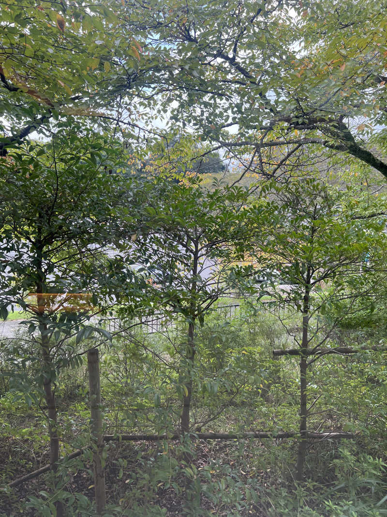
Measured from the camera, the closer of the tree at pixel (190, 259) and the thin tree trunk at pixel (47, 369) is the thin tree trunk.
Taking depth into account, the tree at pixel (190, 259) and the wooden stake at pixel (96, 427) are 1.30 metres apart.
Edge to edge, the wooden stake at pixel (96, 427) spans 0.07 metres.
